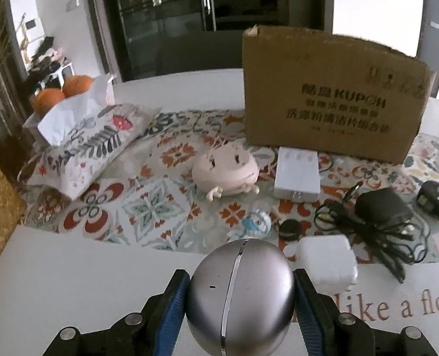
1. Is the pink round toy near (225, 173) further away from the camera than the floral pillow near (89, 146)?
No.
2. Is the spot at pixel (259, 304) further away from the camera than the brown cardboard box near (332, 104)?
No.
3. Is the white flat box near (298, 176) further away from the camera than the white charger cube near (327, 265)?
Yes.
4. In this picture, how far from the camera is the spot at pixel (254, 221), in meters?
0.196 m.
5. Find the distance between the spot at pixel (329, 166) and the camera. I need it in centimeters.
27.6 cm.
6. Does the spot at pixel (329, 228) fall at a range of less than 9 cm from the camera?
No.
